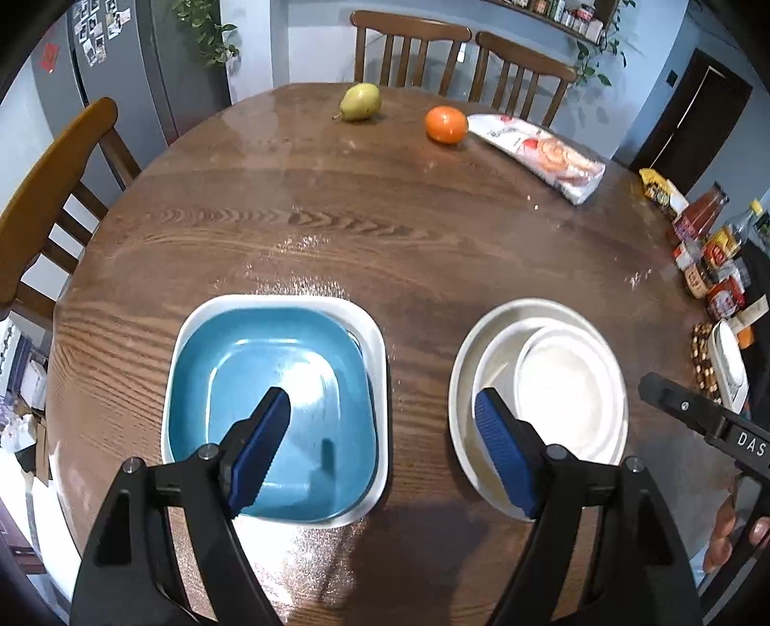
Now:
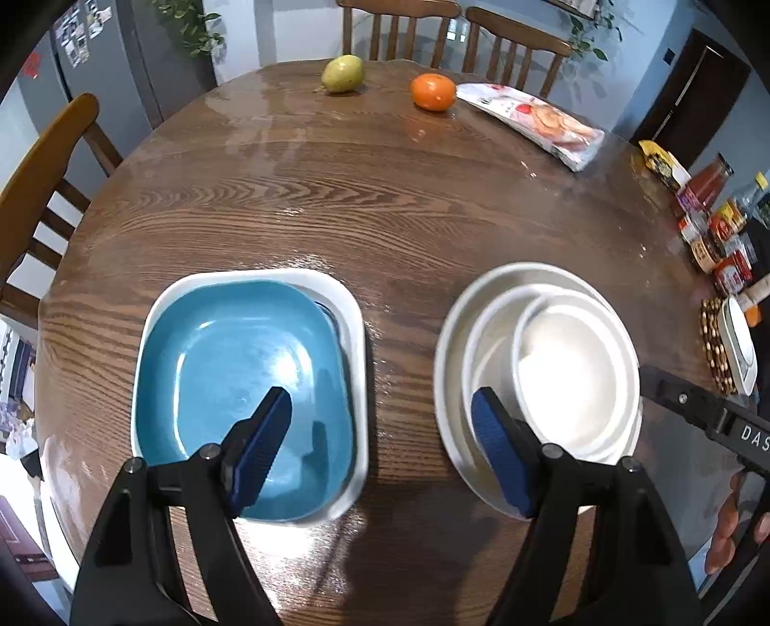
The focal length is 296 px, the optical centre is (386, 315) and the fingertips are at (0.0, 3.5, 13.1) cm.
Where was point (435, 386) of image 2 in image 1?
[449, 407]
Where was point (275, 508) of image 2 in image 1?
[296, 510]
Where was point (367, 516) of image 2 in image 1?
[381, 520]
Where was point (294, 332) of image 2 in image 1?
[321, 354]
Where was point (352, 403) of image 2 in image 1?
[375, 420]
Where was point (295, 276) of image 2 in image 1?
[322, 303]
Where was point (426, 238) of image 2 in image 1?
[438, 271]
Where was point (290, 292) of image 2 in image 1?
[318, 318]
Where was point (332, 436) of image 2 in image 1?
[356, 447]
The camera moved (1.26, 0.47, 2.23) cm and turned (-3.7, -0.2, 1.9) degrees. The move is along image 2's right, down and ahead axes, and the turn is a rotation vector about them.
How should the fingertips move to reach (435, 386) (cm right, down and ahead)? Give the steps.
In image 1: (449, 407)
Lens distortion: too large to triangulate
Estimated depth ≈ 12.2 cm
Right of the camera = (x - centre x) * depth / focal length = (435 - 386) * 12.2 / 296 = 2.0 cm
Down from the camera = (y - centre y) * depth / focal length = (386 - 315) * 12.2 / 296 = 2.9 cm
Offset = (right, down, depth) - fingertips = (2.0, 2.9, 12.2) - (0.0, 3.5, 13.1) = (2.0, -0.6, -0.9) cm
Between the fingers? maybe
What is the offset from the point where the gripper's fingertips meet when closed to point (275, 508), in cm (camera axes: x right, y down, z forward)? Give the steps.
In image 1: (296, 510)
Lens distortion: too large to triangulate
Estimated depth ≈ 11.6 cm
Right of the camera ≈ -5.5 cm
Down from the camera ≈ 9.5 cm
Offset = (right, down, depth) - fingertips = (-5.5, 9.5, 11.6) - (0.0, 3.5, 13.1) = (-5.5, 6.0, -1.5) cm
Between the fingers? no
